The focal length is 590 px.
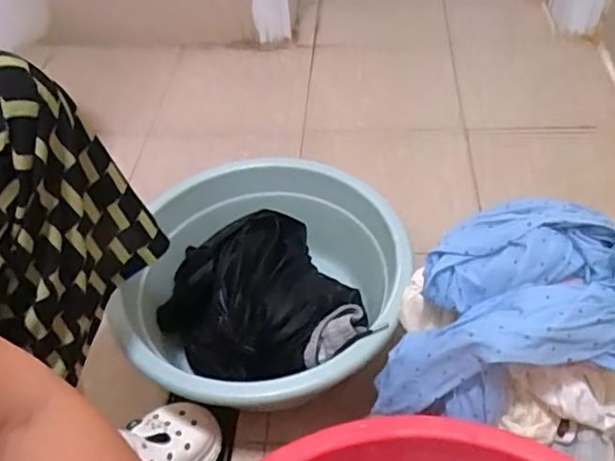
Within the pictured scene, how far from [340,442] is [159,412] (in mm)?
296

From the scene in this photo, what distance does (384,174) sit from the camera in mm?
1173

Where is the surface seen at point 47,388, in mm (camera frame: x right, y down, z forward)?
(-166, 101, 376)

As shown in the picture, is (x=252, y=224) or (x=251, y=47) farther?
(x=251, y=47)

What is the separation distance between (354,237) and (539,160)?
0.494 m

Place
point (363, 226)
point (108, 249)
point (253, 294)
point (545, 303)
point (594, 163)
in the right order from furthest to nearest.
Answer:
point (594, 163)
point (363, 226)
point (253, 294)
point (108, 249)
point (545, 303)

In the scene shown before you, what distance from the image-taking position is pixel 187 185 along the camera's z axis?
37.65 inches

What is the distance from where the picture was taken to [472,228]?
629 mm

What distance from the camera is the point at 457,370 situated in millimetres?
580

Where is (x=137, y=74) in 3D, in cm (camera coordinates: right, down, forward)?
(-39.3, -36.0, 135.9)

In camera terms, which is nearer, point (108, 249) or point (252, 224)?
point (108, 249)

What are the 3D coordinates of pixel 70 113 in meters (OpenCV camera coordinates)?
(-0.215, -0.106, 0.534)

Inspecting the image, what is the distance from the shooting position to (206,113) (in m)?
1.247

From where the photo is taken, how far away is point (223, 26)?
57.91 inches

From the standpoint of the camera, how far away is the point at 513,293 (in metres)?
0.580

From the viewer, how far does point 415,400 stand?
616mm

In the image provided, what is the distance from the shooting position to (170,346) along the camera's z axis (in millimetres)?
844

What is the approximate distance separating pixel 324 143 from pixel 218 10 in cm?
49.3

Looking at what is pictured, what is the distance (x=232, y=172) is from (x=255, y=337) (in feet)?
1.063

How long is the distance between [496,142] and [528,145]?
64mm

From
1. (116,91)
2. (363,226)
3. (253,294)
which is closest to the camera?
(253,294)

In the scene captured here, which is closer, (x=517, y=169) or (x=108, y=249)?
(x=108, y=249)

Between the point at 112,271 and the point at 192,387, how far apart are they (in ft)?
0.512
